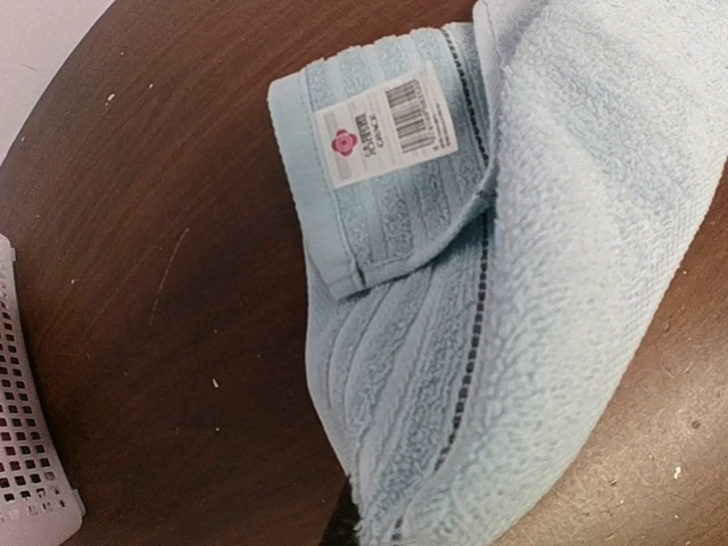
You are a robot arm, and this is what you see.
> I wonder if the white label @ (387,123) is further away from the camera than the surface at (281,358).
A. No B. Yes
A. No
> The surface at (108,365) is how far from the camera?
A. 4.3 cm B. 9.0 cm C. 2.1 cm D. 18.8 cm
D. 18.8 cm
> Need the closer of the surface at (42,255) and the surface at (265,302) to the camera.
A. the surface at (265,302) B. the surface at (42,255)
A. the surface at (265,302)
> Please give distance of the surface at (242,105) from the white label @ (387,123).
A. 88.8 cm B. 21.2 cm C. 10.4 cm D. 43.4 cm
C. 10.4 cm
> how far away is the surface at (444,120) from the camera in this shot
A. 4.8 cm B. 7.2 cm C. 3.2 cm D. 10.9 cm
D. 10.9 cm
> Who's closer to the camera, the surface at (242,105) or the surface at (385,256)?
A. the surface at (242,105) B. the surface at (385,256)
B. the surface at (385,256)
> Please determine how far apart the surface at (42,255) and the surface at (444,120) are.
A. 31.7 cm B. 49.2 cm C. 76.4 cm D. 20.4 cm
A. 31.7 cm
